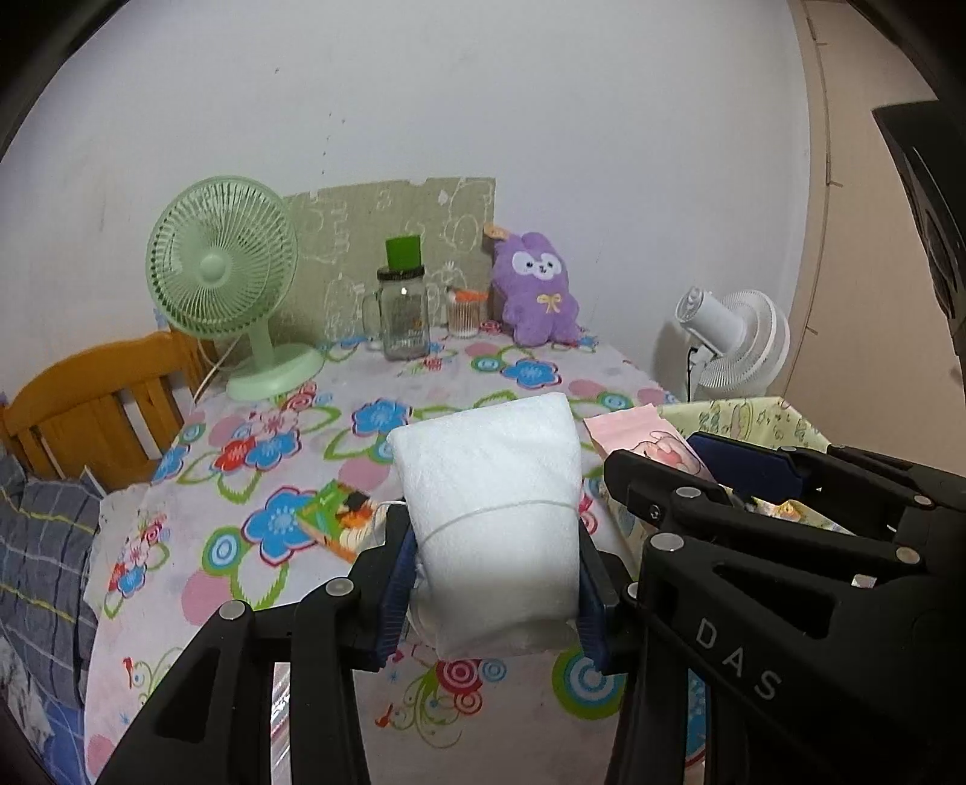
If this photo were converted to a disparity image with closer points shown lighter, which would be lighter, the pink packet at [639, 429] or the purple plush toy? -> The pink packet.
Standing equally far from each, which of the white cloth at [491, 478] or the purple plush toy would call for the shorter focal length to fill the shot? -> The purple plush toy.
If a level laser beam moves upward across the image from its bottom, which of the green lid or the pink packet at [639, 429] does it cross first? -> The pink packet.
Turning the image 90 degrees counterclockwise, in which half would the pink packet at [639, 429] land, top or bottom? -> Top.
If the photo is rotated 180 degrees, on which side of the green lid does the pink packet at [639, 429] appear, right or left? -> Left.
In the sentence 'the purple plush toy is ___ than the white cloth at [491, 478]', which word makes the sentence true, smaller or bigger? -> Bigger.
